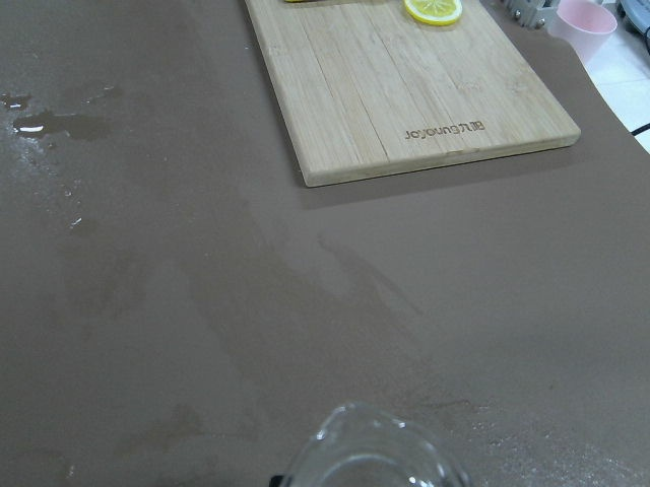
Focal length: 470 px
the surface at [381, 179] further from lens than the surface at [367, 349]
yes
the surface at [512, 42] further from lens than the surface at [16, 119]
yes
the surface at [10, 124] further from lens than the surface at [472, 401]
yes
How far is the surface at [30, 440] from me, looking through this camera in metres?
The surface at [30, 440] is at a depth of 0.24 m.
